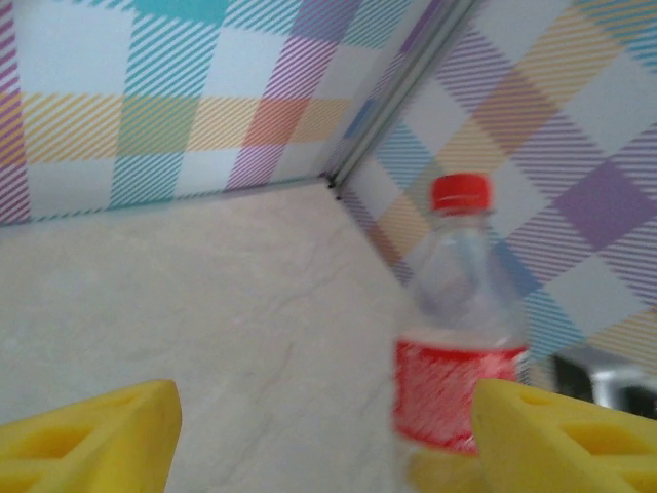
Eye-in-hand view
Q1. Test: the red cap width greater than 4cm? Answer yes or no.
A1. no

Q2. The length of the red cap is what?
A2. 2.8cm

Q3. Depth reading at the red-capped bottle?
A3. 17.7cm

